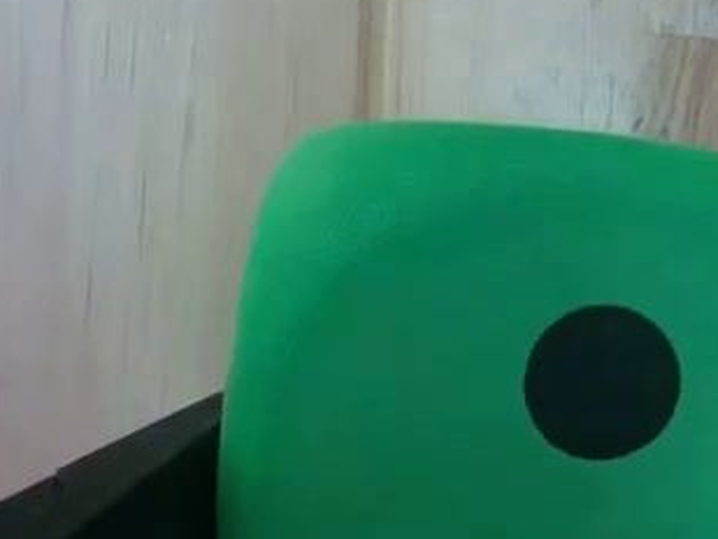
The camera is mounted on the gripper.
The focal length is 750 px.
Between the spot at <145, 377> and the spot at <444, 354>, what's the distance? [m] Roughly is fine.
0.10 meters
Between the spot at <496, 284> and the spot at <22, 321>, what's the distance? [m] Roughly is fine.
0.12 meters
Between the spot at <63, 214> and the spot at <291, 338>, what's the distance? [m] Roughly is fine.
0.09 meters
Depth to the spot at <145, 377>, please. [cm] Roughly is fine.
16 centimeters
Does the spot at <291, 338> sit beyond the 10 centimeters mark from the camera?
no
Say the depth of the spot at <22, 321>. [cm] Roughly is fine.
16 centimeters
